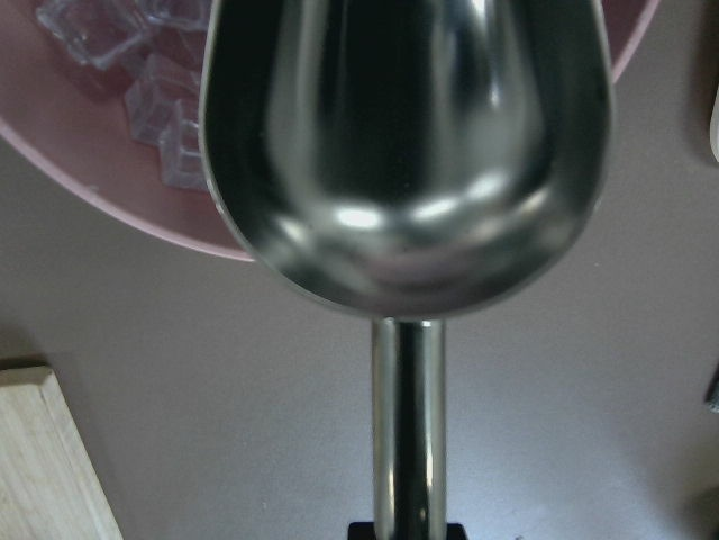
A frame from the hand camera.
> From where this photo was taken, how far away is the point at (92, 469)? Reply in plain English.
Looking through the camera, the point at (92, 469) is about 0.300 metres away.
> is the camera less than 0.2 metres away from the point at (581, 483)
no
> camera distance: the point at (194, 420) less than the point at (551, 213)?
no
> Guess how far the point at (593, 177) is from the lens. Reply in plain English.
The point at (593, 177) has a depth from the camera of 0.118 metres.
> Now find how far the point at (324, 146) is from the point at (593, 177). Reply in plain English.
distance from the point at (593, 177) to the point at (324, 146) is roughly 0.062 metres
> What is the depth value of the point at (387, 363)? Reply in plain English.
The point at (387, 363) is at a depth of 0.103 metres.
